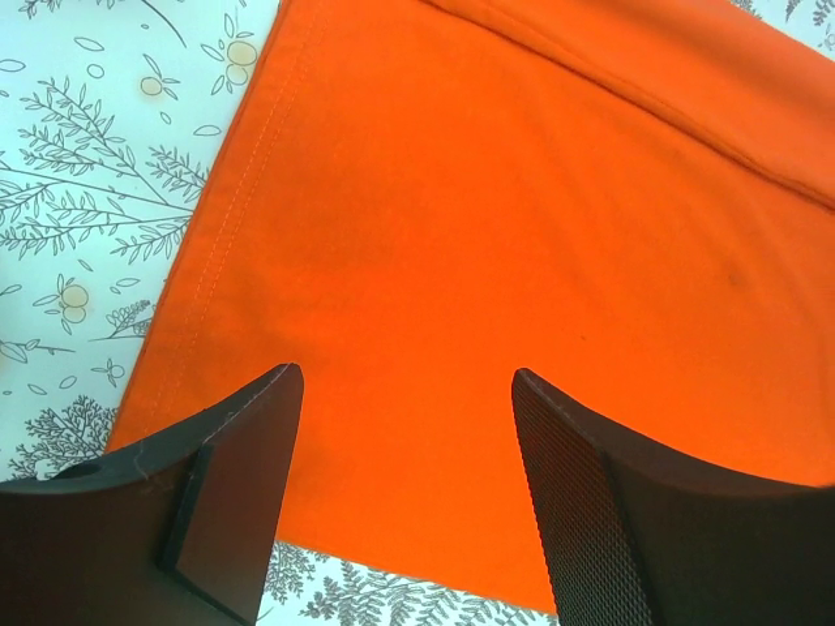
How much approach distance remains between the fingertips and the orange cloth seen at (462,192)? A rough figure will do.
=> 13 centimeters
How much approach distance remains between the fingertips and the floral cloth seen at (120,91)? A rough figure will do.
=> 13 centimeters
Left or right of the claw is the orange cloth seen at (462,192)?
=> Right
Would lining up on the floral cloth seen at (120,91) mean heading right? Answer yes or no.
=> No
